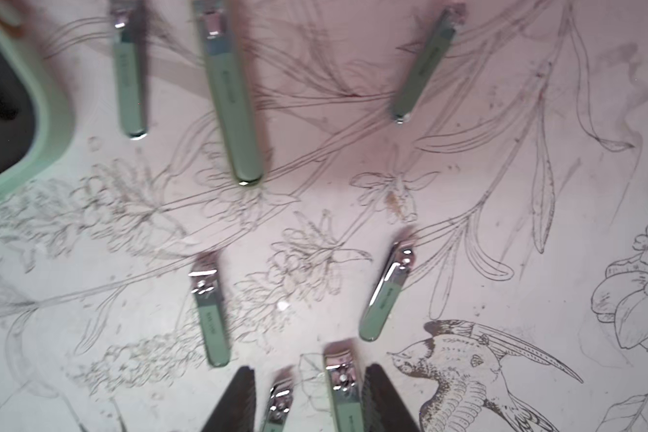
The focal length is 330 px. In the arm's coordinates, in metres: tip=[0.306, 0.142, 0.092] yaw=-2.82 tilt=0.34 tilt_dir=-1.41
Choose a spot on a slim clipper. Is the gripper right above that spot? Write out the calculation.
Slim clipper: pixel (451, 18)
Spot straight below the gripper: (303, 277)
Error right in the picture ≈ 0.071 m
Error up in the picture ≈ 0.122 m
Picture right, in the arm's axes = (cos(yaw), sin(yaw)) = (cos(-2.82), sin(-2.82)) = (-0.949, -0.316)
Picture up, in the arm's axes = (-sin(yaw), cos(yaw)) = (0.316, -0.949)
Move = error right × picture right + error up × picture up = 0.071 × (-0.949, -0.316) + 0.122 × (0.316, -0.949) = (-0.029, -0.138) m
Goal = tip + move = (0.306, 0.142) + (-0.029, -0.138) = (0.277, 0.004) m
Length of the move = √((-0.029)² + (-0.138)²) = 0.141 m
Lined up (within 0.02 m)? 0.141 ≥ 0.02, so no
